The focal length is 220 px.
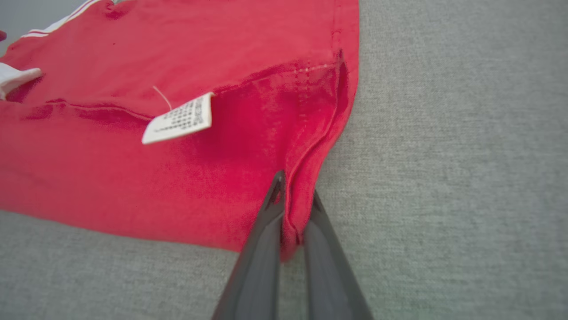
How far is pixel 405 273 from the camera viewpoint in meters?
0.08

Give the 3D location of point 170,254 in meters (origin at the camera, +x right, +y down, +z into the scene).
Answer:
(-0.052, 0.045, 0.100)

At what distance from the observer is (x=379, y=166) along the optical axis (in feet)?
0.33

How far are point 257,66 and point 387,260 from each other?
0.405 ft

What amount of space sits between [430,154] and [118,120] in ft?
0.57

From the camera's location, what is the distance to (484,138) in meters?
0.10

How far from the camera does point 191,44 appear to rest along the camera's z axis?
16.4 centimetres

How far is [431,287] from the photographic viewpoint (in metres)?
0.08

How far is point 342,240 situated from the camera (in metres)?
0.09

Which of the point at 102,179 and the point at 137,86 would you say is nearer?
the point at 102,179

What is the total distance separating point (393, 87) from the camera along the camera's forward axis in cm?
11.9

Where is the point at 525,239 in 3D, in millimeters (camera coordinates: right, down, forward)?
(94, 31, 79)

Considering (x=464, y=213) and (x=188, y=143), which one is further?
(x=188, y=143)

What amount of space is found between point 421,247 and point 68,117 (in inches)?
8.63

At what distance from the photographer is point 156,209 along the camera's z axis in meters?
0.11

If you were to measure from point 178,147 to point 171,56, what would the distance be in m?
0.09

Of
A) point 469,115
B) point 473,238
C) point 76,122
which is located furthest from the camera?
point 76,122

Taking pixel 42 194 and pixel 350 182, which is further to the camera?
pixel 42 194

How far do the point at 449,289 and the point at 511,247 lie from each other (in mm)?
30

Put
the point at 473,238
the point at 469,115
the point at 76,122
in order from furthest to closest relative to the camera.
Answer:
the point at 76,122 → the point at 469,115 → the point at 473,238

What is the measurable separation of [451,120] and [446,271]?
0.07 m

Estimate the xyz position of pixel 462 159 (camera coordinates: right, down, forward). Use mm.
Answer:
(81, 0, 96)

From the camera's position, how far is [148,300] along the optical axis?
94 mm
